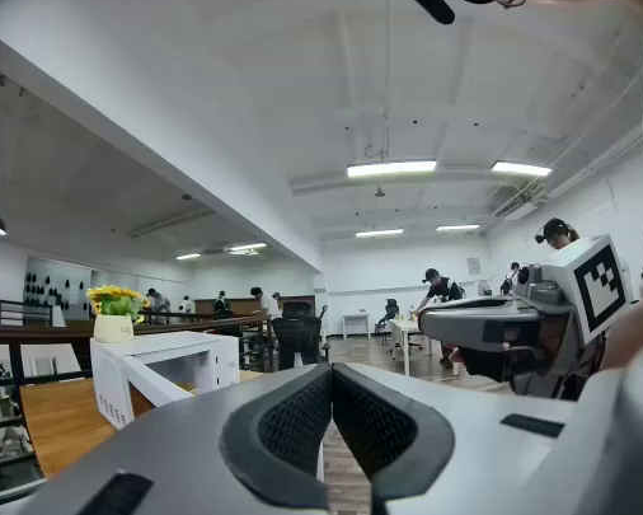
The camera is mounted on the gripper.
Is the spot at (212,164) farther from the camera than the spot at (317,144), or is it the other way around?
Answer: the spot at (317,144)
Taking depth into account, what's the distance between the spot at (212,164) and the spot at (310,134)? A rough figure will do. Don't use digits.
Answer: one hundred fifty-nine centimetres
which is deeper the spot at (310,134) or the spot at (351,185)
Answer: the spot at (351,185)
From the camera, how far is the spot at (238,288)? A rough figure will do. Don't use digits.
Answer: five hundred forty-six centimetres
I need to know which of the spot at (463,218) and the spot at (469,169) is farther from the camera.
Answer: the spot at (463,218)
